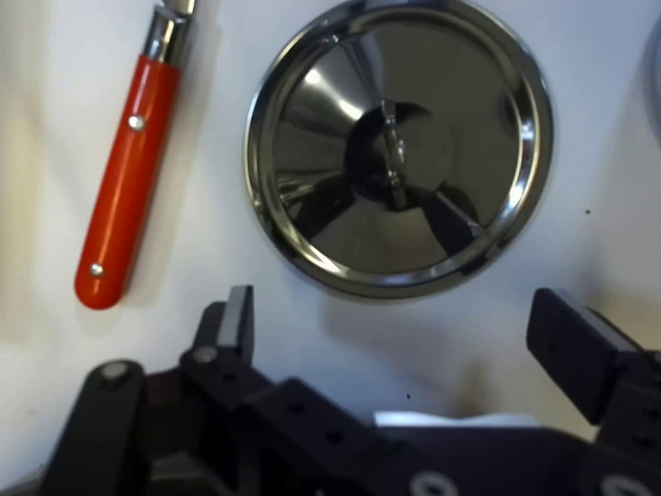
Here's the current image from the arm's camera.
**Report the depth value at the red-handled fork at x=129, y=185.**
159 mm

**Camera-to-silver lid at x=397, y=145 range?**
168 mm

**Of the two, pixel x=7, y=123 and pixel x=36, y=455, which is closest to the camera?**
pixel x=7, y=123

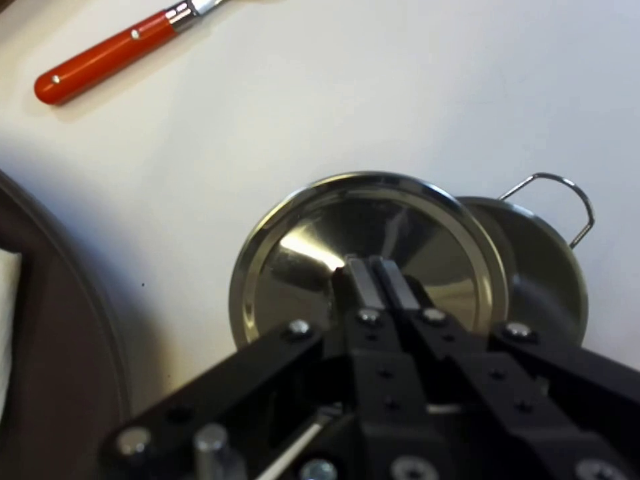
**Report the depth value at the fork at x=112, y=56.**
253 mm

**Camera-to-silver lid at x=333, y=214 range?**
181 mm

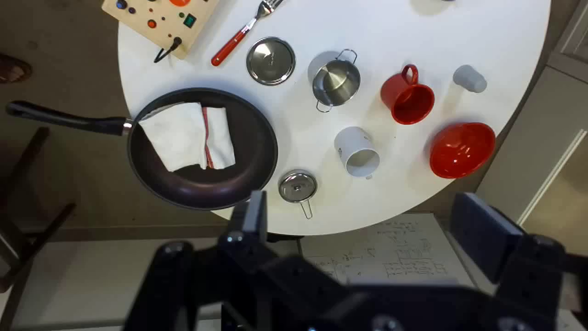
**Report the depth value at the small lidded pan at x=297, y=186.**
868 mm

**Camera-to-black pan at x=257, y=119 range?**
724 mm

